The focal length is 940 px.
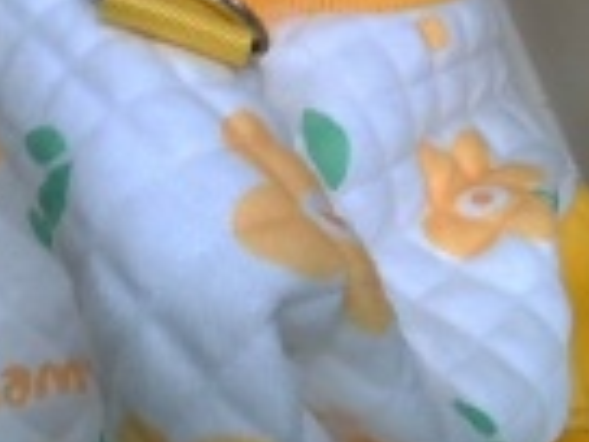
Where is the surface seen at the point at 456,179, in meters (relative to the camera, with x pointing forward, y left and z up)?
(0.164, -0.027, 0.007)

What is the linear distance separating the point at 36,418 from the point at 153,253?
5.6 centimetres

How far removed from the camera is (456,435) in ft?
0.407

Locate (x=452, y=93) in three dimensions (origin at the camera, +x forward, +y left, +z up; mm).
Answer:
(167, -27, 23)

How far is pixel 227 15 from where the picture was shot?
0.386 ft

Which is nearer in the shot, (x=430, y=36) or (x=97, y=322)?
(x=97, y=322)

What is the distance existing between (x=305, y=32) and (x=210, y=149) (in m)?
0.058

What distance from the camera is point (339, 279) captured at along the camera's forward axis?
0.101 metres

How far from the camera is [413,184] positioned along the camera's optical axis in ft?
0.516

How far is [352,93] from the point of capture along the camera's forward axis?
0.498 feet

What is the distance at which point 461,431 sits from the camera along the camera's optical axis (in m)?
0.125

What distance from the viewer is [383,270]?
5.80 inches

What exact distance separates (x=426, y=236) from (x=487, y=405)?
0.032 meters

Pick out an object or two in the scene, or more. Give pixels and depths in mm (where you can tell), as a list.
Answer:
- metal ring (179, 6)
- quilted white cloth (210, 197): 99 mm

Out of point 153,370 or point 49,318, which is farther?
point 49,318

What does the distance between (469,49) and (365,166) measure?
0.038 meters

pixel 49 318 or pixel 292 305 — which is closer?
pixel 292 305

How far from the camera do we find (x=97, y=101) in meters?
0.108
